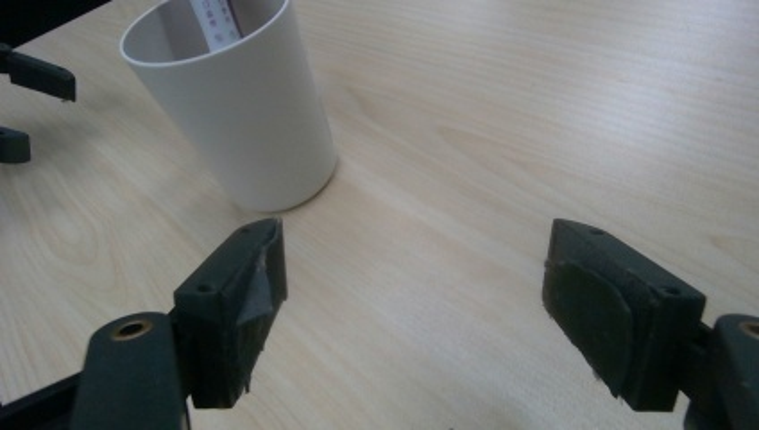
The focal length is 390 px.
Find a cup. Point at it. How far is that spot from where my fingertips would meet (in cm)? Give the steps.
Where the fingertips would meet: pixel (409, 237), depth ≈ 11.2 cm
Cup: pixel (233, 94), depth ≈ 15.8 cm
Ahead = object depth − fingertip depth = 15.8 − 11.2 = 4.6 cm
Right of the fingertips ≈ -6.8 cm
Down from the fingertips ≈ -5.6 cm
Total distance = √(ahead² + right² + down²) = √(4.6² + (-6.8)² + (-5.6)²) = 9.9 cm
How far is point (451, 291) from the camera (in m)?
0.18
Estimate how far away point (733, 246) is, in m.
0.17
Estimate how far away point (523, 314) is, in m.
0.17
